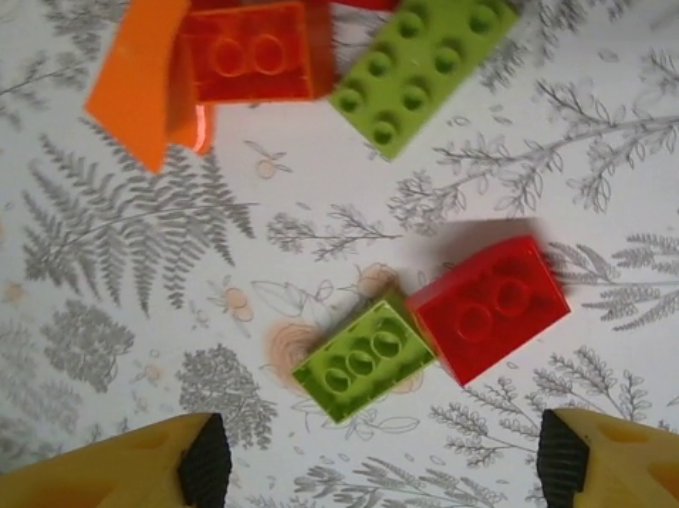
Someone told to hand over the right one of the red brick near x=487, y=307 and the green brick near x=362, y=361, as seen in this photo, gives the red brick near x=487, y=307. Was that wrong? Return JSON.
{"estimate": "no"}
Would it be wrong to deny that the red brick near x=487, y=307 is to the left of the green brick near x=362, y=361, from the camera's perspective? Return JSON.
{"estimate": "no"}
